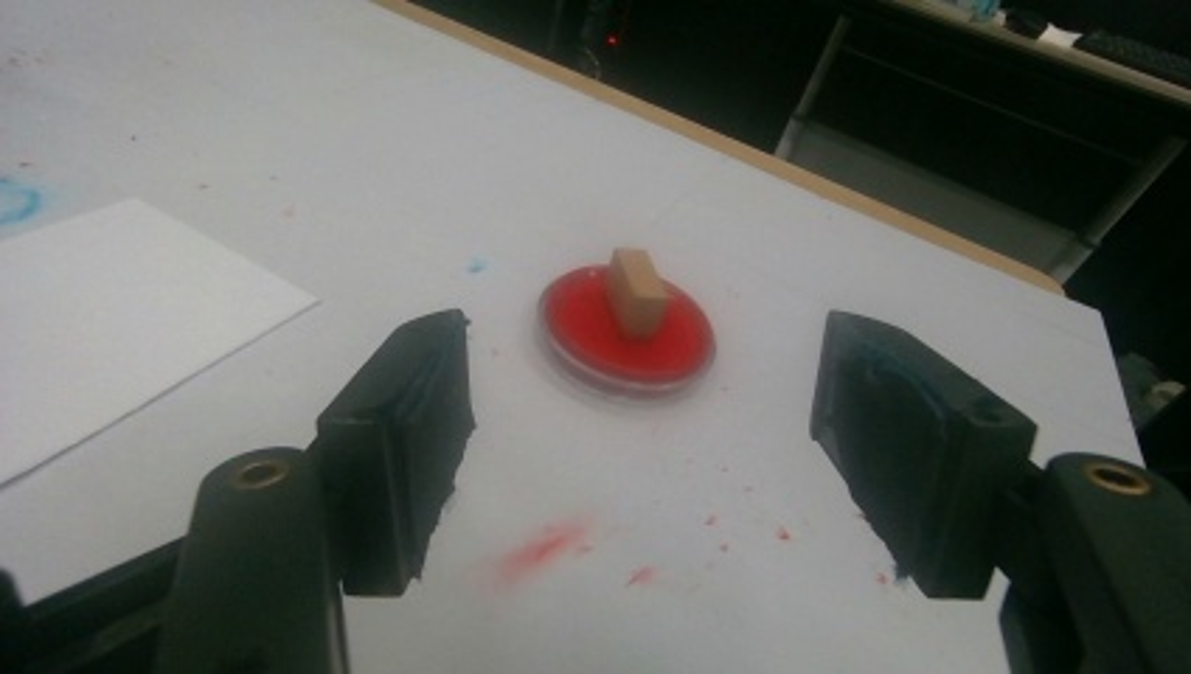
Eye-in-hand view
From the image, the width of the block is estimated at 24 mm.
The block lies at roughly 243 mm from the camera.
In camera coordinates, the dish has a depth of 257 mm.
The estimate for the length of the block is 40 mm.
A string stretched from the dish near (675, 352) to the block near (636, 290) would measure 33 mm.
